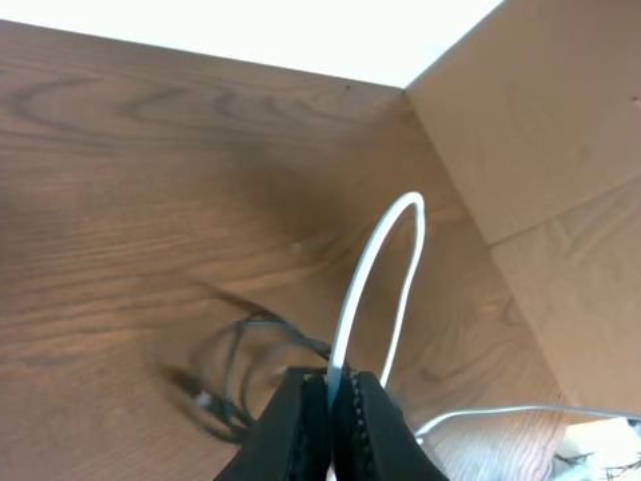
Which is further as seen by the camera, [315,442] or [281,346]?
[281,346]

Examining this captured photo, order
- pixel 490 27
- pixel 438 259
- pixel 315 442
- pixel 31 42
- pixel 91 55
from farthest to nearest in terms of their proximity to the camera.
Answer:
pixel 490 27 → pixel 438 259 → pixel 91 55 → pixel 31 42 → pixel 315 442

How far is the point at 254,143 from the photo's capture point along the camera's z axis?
60.8cm

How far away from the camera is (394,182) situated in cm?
80.5

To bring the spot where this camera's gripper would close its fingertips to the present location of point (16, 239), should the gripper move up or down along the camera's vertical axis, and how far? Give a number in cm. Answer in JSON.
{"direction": "up", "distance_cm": 3.4}

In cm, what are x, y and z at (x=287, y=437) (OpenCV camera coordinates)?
(-0.5, 3.0, 6.6)

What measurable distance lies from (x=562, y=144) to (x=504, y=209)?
16.5 cm

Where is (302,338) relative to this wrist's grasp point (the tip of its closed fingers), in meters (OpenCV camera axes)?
(-0.022, 0.082, 0.418)

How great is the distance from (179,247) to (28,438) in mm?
209

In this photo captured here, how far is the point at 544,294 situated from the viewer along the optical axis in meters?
0.868

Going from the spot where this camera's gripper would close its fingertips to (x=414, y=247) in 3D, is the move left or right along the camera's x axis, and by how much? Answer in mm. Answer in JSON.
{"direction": "right", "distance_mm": 162}

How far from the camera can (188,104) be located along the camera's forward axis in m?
0.560

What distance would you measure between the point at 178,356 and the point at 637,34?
0.847 m

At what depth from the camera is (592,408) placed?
0.837 meters

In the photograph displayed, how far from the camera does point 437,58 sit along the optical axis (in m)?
0.942

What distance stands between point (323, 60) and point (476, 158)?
15.13 inches

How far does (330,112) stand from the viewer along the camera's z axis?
77.0 centimetres

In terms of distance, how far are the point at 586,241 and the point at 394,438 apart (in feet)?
2.904

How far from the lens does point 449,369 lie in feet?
2.188

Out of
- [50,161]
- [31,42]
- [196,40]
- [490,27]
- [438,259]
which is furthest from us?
[490,27]

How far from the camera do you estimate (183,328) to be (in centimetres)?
42.6

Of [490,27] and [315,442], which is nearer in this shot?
[315,442]

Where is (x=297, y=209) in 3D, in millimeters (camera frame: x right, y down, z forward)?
(-32, -43, 604)

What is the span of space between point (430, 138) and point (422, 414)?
62.8 cm

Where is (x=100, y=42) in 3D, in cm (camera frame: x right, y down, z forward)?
(-25.9, -23.4, 51.5)

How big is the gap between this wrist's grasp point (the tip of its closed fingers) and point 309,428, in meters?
0.018

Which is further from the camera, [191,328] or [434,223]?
[434,223]
